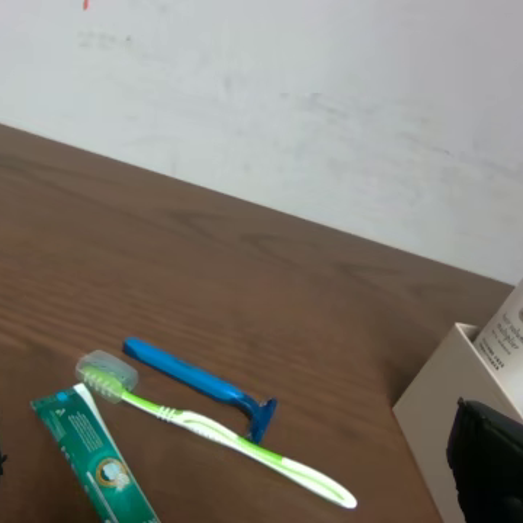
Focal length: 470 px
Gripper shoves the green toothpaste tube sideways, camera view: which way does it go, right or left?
left
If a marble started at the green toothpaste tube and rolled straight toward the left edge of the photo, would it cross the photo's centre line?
no
